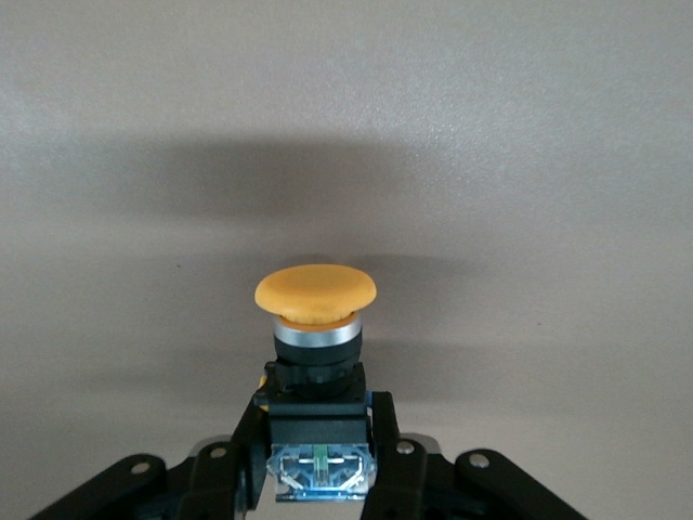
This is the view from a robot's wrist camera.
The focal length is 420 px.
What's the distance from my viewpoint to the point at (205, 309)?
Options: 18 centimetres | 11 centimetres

18 centimetres

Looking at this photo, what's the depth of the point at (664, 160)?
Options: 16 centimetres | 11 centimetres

16 centimetres

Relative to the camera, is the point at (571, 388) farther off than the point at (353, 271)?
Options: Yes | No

Yes

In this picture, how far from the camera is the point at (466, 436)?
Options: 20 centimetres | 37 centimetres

20 centimetres

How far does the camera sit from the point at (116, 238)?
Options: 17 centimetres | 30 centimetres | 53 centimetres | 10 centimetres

17 centimetres

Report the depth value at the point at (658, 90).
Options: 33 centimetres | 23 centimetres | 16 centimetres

16 centimetres

